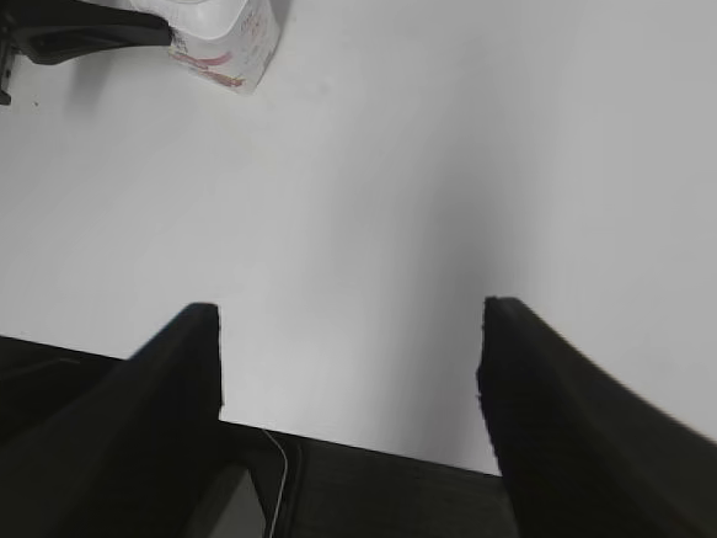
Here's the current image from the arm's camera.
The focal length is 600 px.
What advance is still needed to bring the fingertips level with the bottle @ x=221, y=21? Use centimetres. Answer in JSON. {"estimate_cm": 21.8}
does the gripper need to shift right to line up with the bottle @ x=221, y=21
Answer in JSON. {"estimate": false}
